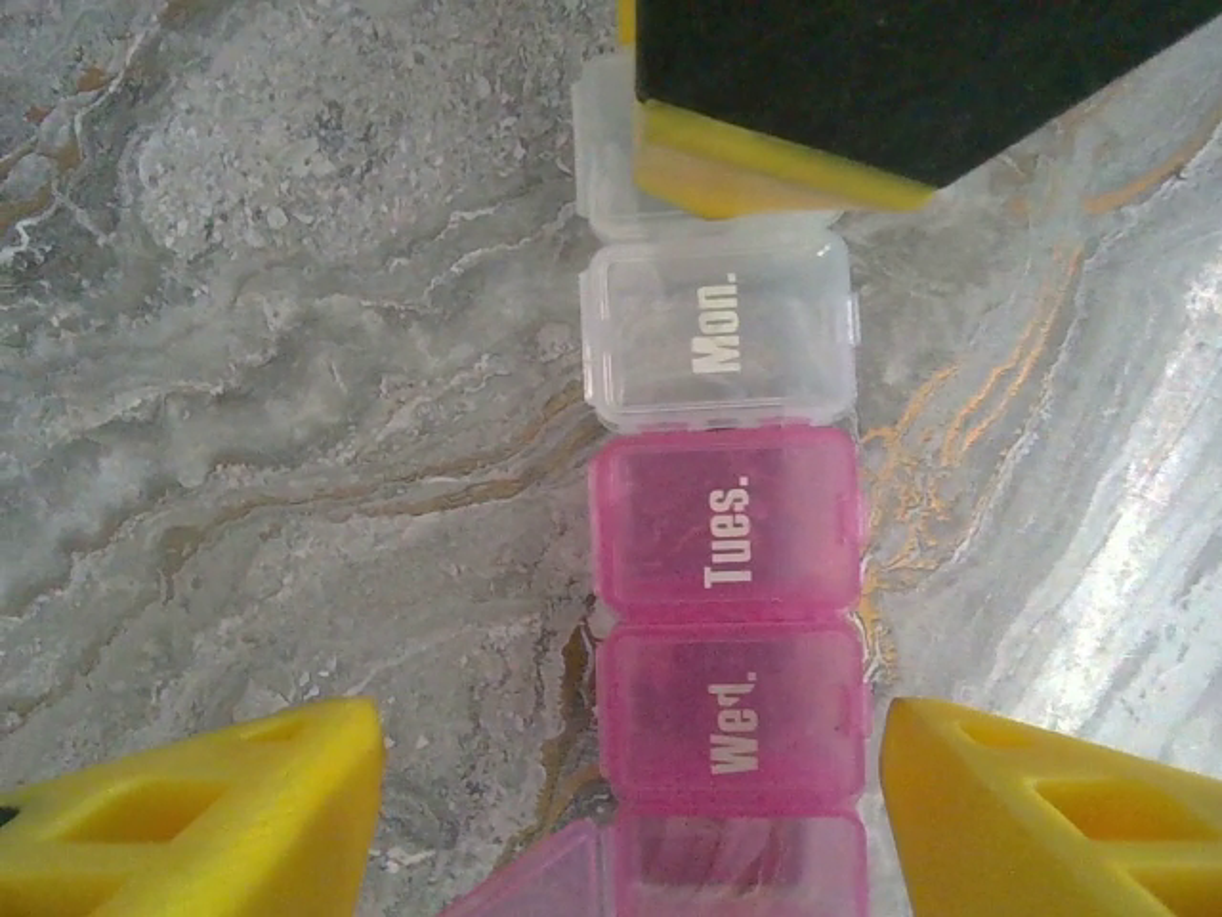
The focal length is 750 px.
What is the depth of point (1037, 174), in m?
0.129
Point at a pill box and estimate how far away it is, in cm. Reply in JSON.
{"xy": [722, 325], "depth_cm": 11.1}
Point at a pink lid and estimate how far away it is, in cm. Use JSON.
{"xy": [718, 516], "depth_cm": 11.2}
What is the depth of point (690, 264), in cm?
11.2
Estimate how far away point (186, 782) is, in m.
0.071
